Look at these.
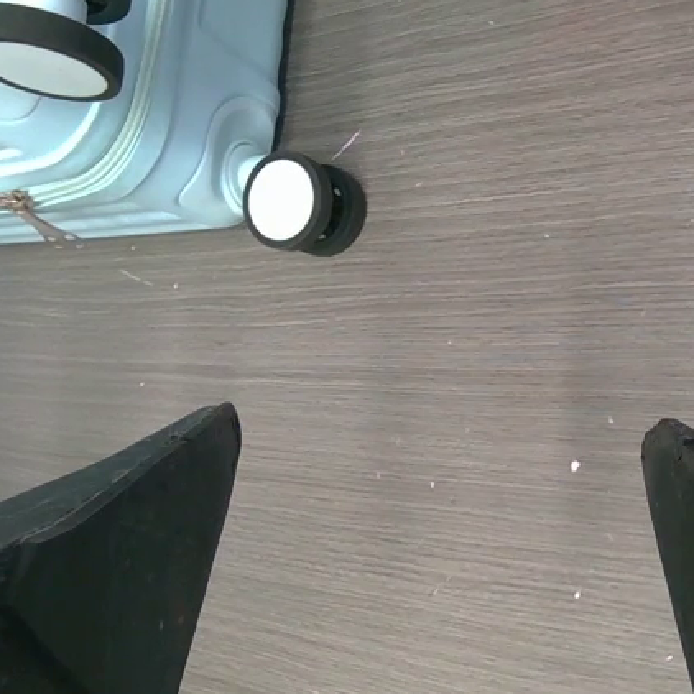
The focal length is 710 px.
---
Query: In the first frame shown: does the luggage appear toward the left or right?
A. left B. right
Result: A
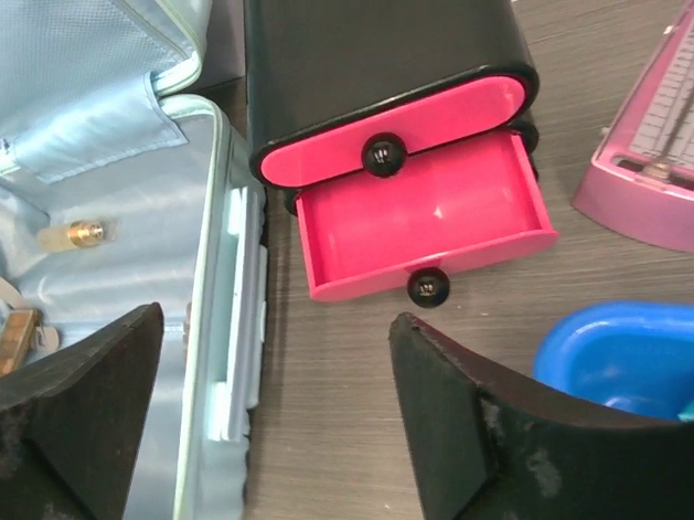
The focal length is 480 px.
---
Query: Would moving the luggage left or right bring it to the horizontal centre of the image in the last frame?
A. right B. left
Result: A
